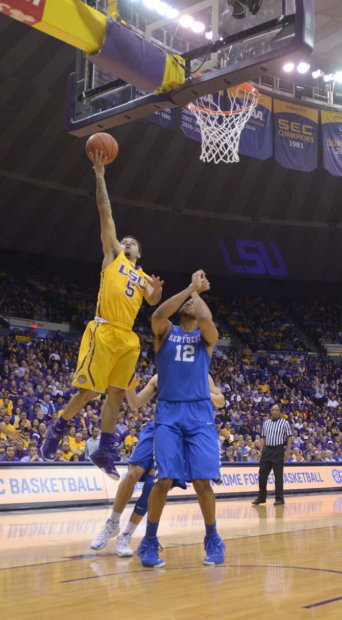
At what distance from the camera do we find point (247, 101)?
16.5 m

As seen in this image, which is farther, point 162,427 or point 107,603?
point 162,427

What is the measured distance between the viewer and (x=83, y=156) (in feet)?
70.1

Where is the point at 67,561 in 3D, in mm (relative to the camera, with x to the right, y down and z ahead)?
(-871, 2103, 5359)

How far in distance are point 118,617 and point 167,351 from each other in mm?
2486

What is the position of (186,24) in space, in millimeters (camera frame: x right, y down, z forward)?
(175, -3203, 7184)

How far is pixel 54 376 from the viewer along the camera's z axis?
17.4 m

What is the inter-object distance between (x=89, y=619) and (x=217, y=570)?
1796 millimetres

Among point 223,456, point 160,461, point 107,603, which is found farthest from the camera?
point 223,456

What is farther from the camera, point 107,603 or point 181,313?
point 181,313

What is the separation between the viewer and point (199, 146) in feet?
73.9

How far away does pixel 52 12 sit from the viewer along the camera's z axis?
5.80m

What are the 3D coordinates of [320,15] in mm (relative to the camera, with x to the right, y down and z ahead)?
(4116, -8126, 17625)

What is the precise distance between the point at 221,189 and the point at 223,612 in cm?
2219

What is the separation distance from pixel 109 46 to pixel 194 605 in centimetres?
498

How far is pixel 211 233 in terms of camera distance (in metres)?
26.6

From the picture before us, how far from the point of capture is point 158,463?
521cm

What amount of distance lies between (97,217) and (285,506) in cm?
1486

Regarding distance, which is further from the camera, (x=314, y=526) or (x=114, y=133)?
(x=114, y=133)

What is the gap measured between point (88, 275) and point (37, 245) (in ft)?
9.22

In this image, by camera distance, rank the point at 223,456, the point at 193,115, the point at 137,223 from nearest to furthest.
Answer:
the point at 223,456, the point at 193,115, the point at 137,223

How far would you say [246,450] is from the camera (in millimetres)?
16031

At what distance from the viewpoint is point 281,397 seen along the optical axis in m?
22.4
